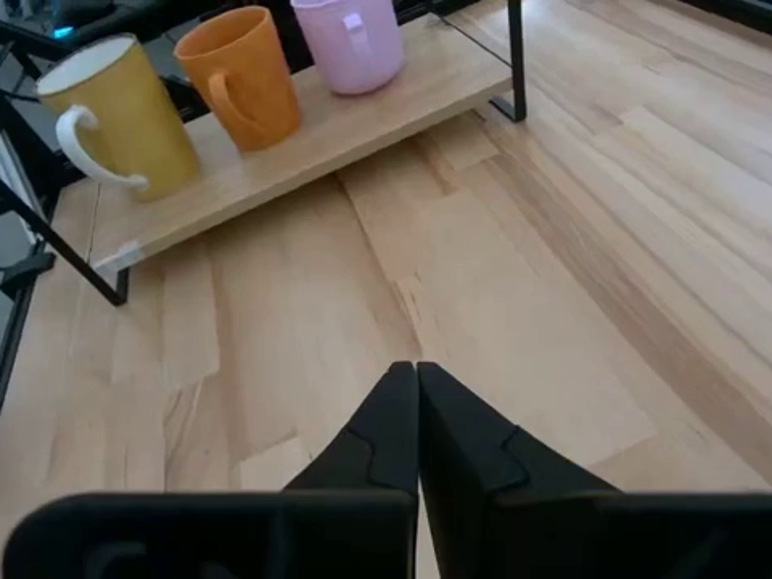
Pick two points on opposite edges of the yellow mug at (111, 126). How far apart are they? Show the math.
Physical size ≈ 9.8 cm
Endpoints: (63, 151), (168, 99)
Size in the image = sqrt((168 - 63)^2 + (151 - 99)^2) = 117 px
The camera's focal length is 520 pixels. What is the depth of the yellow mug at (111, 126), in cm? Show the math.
Depth = focal length * physical size / size in the image = 520 * 9.8 / 117 = 43.6 cm
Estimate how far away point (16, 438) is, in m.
0.401
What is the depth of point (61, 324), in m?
0.480
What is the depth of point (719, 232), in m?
0.334
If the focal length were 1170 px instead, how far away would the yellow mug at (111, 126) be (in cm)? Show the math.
Depth = focal length * physical size / size in the image = 1170 * 9.8 / 117 = 98.0 cm
